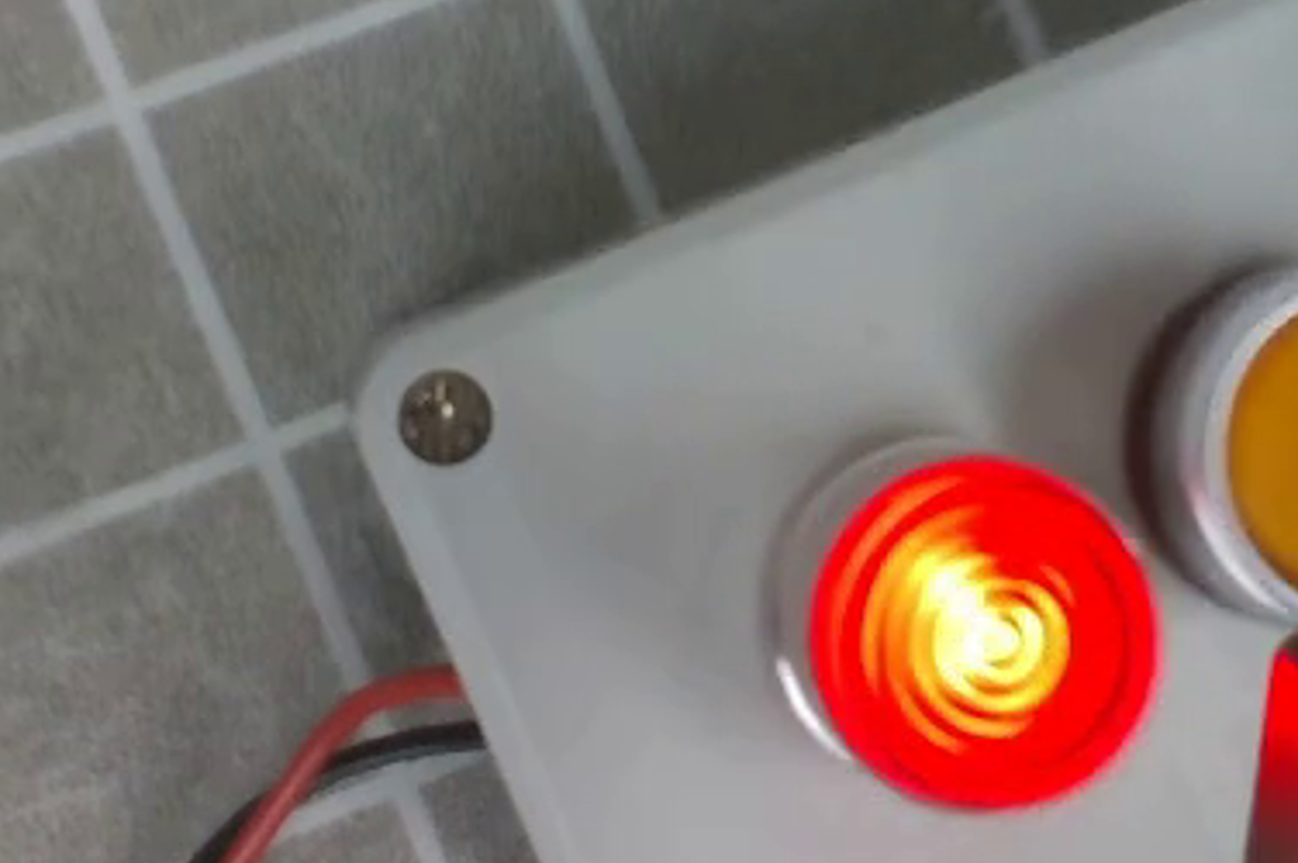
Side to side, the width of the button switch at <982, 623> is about 2.6 centimetres.
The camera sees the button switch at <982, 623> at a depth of 14.6 centimetres.
